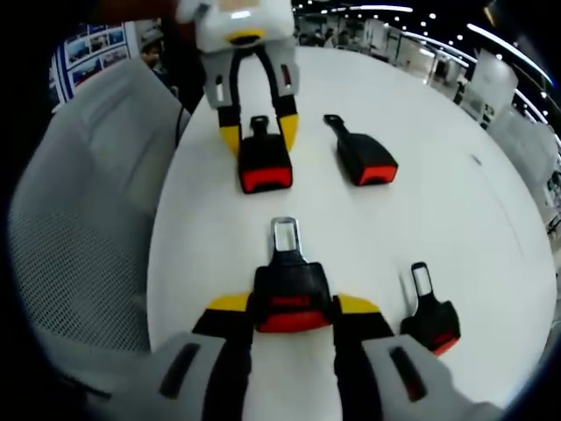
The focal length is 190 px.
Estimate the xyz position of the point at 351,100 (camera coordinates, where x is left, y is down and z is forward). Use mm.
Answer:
(-138, -243, 320)

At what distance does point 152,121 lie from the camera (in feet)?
0.691

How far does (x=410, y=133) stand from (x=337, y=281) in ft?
0.990

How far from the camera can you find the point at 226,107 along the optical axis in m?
0.155

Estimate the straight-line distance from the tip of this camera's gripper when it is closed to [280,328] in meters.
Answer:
0.027

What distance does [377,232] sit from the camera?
15.6 cm

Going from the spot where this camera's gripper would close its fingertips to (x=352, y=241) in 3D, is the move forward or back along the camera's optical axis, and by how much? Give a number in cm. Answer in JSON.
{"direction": "forward", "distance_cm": 2.6}

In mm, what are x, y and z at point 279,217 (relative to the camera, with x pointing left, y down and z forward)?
(6, 1, 165)

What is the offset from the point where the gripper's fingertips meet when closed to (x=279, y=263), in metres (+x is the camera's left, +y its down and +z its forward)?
(0.009, -0.027, 0.005)

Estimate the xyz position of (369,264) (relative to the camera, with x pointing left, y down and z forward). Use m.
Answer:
(-0.069, 0.040, 0.140)

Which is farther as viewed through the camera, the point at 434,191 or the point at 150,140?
the point at 150,140

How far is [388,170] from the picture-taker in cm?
16.6

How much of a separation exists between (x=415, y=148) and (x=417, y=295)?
234 millimetres

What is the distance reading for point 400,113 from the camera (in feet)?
1.005

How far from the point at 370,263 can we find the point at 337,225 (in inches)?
1.75

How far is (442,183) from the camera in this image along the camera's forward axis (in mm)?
193

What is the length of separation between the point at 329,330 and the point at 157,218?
19.5 cm

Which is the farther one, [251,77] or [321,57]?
[321,57]

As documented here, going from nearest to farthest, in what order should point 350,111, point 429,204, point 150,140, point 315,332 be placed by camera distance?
point 315,332 → point 429,204 → point 150,140 → point 350,111

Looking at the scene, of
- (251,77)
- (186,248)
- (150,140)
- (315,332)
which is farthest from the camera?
(251,77)

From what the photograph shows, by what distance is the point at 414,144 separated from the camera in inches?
9.44

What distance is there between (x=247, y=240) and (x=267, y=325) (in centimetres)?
7.4

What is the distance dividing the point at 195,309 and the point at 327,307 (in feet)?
0.328

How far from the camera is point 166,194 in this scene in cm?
18.4

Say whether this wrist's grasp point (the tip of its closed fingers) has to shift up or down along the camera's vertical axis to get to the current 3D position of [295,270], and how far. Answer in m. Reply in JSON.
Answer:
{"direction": "up", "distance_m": 0.025}

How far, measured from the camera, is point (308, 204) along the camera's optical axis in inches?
6.78
